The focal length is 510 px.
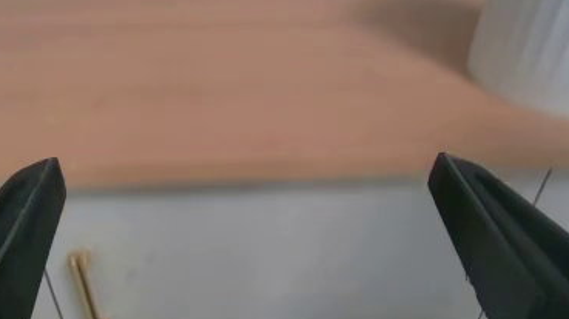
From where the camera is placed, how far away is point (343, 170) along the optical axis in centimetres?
34.4

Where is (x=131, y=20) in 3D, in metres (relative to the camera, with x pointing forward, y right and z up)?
(0.545, -0.171, 0.154)

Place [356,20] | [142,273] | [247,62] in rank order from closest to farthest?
[142,273]
[247,62]
[356,20]

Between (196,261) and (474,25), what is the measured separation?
0.389m

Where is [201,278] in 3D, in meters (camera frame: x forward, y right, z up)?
(0.409, -0.071, -0.100)

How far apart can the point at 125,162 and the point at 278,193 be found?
0.111 metres

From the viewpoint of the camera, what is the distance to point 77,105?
37.8cm

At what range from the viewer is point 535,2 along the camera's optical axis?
1.288ft

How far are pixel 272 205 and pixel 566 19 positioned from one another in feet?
0.793

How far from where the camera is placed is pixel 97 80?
16.37 inches

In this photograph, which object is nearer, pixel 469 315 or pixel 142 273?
pixel 142 273

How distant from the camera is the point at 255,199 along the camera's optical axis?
1.190 feet

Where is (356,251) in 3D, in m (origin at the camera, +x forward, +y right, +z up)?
(0.419, 0.058, -0.076)

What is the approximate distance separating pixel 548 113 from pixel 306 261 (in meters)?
0.215

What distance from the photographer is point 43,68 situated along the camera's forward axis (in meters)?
0.432

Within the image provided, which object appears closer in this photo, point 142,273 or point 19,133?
point 19,133

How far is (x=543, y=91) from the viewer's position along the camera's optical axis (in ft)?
1.336

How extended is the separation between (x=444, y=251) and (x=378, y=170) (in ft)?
0.440

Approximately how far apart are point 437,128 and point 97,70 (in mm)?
286

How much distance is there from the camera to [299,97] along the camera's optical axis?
0.405 m

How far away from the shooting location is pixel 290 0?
626 millimetres

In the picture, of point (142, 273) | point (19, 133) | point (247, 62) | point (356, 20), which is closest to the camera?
point (19, 133)

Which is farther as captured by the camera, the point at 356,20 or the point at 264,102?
the point at 356,20
